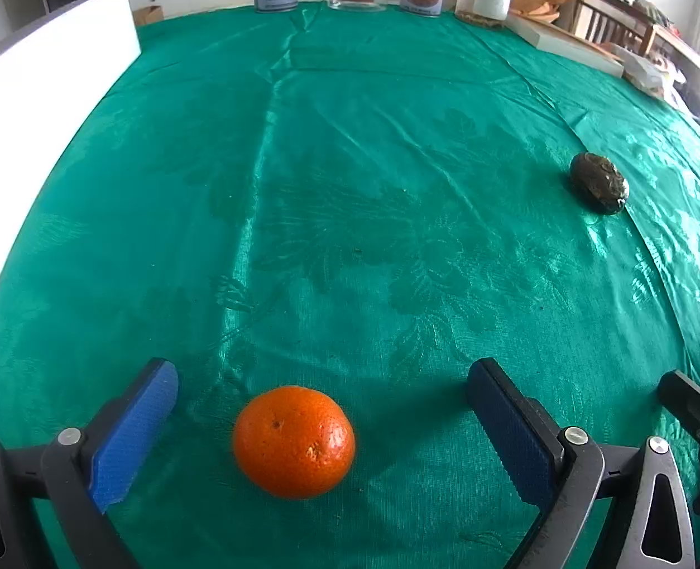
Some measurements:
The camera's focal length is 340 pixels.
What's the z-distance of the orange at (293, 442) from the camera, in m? around 0.079 m
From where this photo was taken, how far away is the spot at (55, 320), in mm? around 113 mm
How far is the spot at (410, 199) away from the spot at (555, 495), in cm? around 13.8 cm
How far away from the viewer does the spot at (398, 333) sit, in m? around 0.124 m
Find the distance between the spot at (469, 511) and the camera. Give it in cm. around 9.0 cm
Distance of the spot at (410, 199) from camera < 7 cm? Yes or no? no
